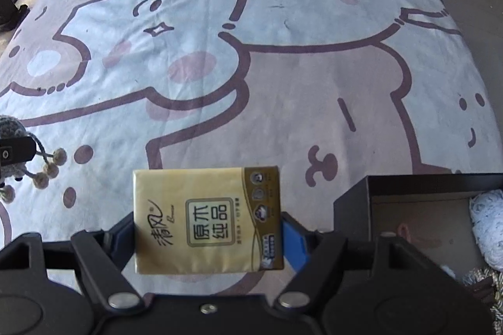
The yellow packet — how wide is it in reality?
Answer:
about 6.2 centimeters
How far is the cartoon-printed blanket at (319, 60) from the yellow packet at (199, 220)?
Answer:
about 23.1 centimeters
